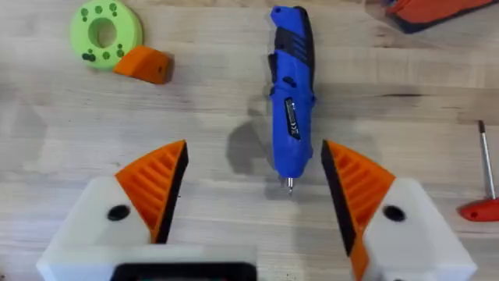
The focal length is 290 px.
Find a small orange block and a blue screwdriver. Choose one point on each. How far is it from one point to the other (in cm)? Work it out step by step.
Small orange block: pixel (144, 63), depth ≈ 31.2 cm
Blue screwdriver: pixel (291, 59), depth ≈ 32.9 cm
Offset across the image ≈ 16.4 cm
Depth offset = 32.9 - 31.2 = 1.7 cm
Total distance = sqrt(offset across the image^2 + depth offset^2) = sqrt(16.4^2 + 1.7^2) = 16.5 cm
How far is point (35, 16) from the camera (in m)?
0.382
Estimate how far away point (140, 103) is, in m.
0.383
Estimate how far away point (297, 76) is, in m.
0.329
